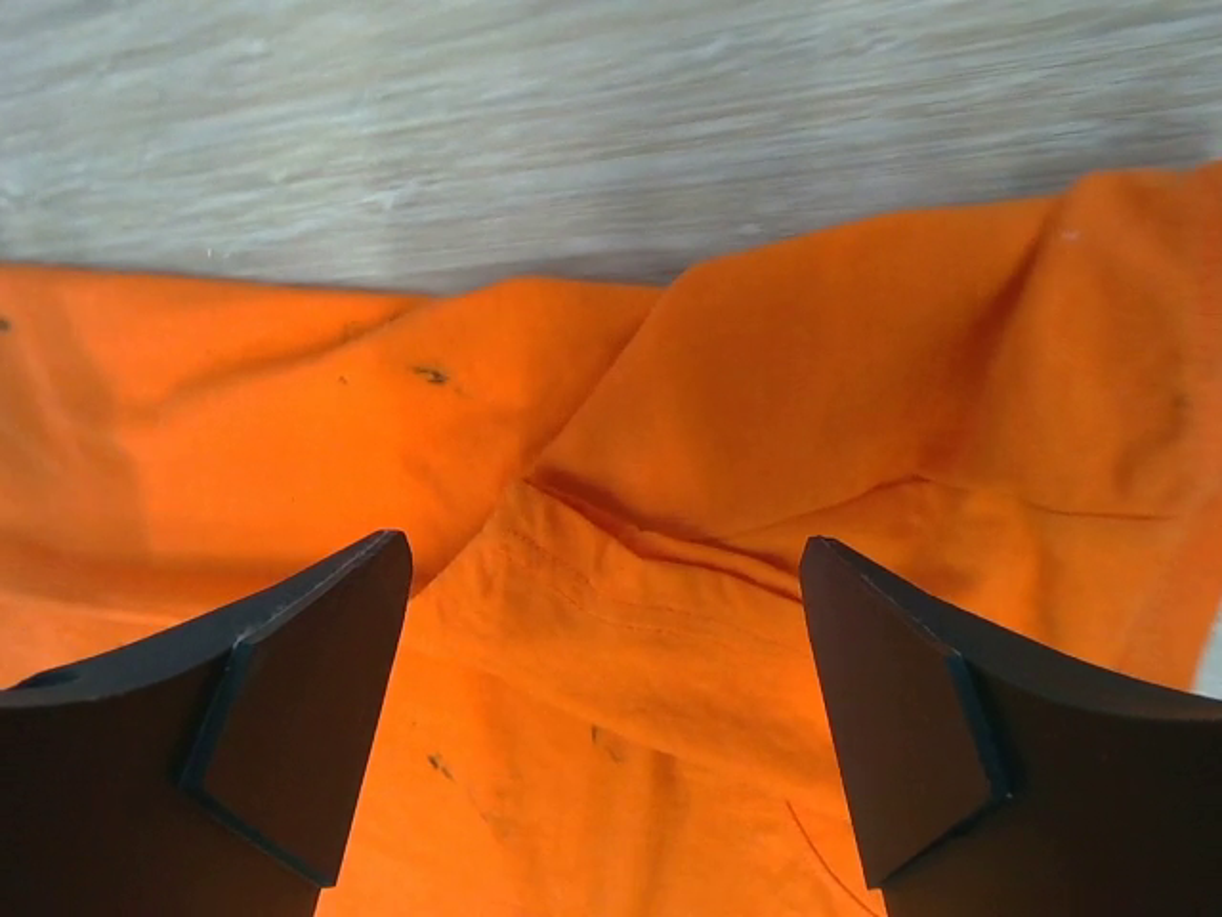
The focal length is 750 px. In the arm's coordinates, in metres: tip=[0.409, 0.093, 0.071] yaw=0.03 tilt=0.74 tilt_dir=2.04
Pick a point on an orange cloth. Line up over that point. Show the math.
Orange cloth: pixel (969, 392)
Going straight down, the gripper lands at: (654, 502)
Gap right in the picture: about 0.067 m
Gap up in the picture: about 0.031 m
Picture right, in the arm's axes = (cos(yaw), sin(yaw)) = (cos(0.03), sin(0.03)) = (1.000, 0.030)
Picture up, in the arm's axes = (-sin(yaw), cos(yaw)) = (-0.030, 1.000)
Move = gap right * picture right + gap up * picture up = 0.067 * (1.000, 0.030) + 0.031 * (-0.030, 1.000) = (0.066, 0.033) m
New position = tip + move = (0.409, 0.093) + (0.066, 0.033) = (0.475, 0.126) m
Length of the move = sqrt(0.066^2 + 0.033^2) = 0.074 m
Lined up before the move (within 0.02 m)? 0.074 >= 0.02, so no
